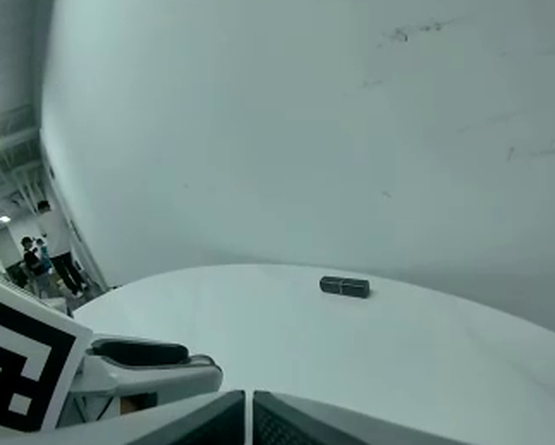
Depth of the case at (346, 287) from the viewer? Use millimeters. Leave out the unit.
366
Distance of the spot at (54, 397) from the lens? Use millimeters. Leave out the unit.
72
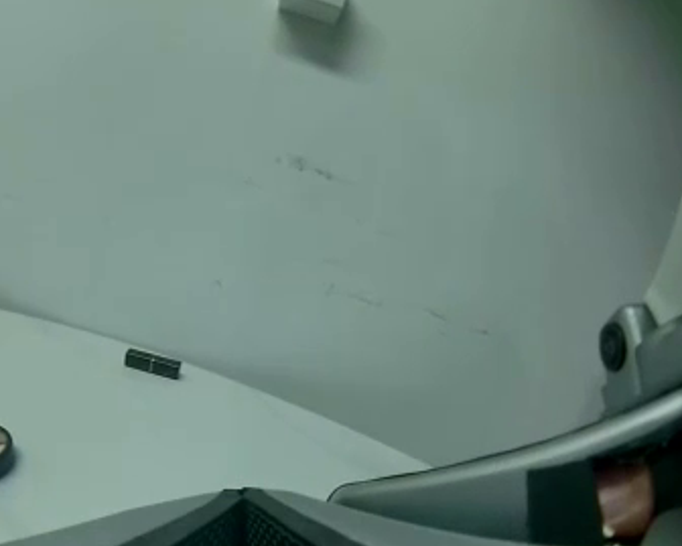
Depth of the spot at (181, 114) from the viewer? Use millimeters. Leave out the unit.
376
Distance of the spot at (386, 102) from the lens? Use millimeters. Leave out the unit.
461
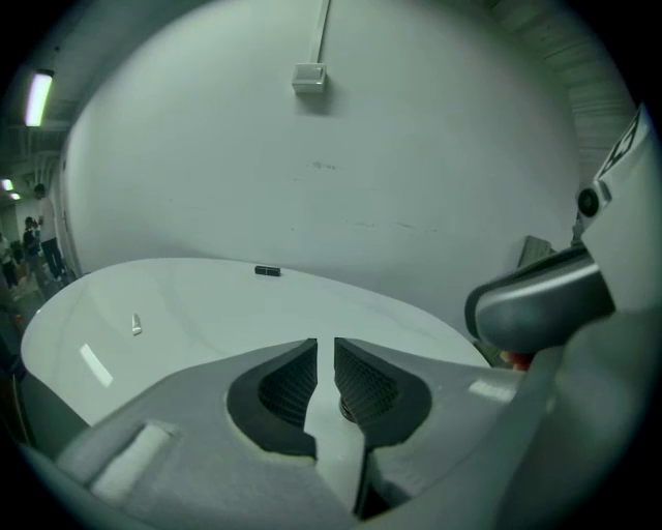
Depth of the pale wall at (341, 155) from the viewer? Use millimeters. Leave out the unit.
386
Distance of the spot at (226, 148) from the lens? Use millimeters. Leave out the unit.
375
